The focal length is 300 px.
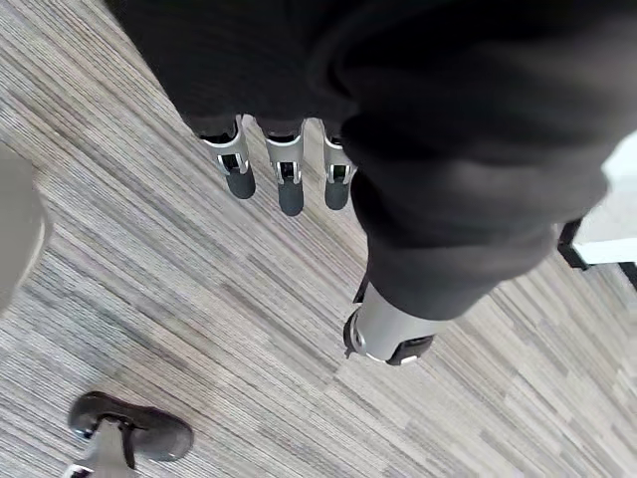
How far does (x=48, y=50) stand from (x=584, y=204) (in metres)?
0.679

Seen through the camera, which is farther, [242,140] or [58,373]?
[58,373]

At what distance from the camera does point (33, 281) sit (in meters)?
0.437

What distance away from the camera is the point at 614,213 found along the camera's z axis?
878 mm

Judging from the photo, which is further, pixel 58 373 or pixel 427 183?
pixel 58 373

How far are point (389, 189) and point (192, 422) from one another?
0.594 metres

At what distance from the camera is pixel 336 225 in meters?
0.628

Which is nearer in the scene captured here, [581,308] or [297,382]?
[297,382]

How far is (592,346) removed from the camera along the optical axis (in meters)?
1.022

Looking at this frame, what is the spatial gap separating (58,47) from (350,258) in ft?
1.950

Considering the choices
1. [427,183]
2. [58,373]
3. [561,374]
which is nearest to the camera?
[427,183]

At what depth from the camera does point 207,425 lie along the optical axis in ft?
1.723

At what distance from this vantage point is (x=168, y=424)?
501mm

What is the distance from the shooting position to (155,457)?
1.610 ft

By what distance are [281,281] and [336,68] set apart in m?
0.533

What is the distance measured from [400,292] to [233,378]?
0.530 metres

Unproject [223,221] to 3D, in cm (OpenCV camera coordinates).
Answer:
(-18.8, -5.1, 54.6)

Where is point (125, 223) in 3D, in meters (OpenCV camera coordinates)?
(-0.326, -0.043, 0.490)

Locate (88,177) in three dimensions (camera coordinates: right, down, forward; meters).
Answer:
(-0.372, -0.112, 0.469)

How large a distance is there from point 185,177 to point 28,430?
1.428 ft

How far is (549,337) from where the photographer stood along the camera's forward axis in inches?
36.10

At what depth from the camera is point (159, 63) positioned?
0.076 meters

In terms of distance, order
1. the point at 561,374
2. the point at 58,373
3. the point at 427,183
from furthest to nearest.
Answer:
the point at 561,374
the point at 58,373
the point at 427,183
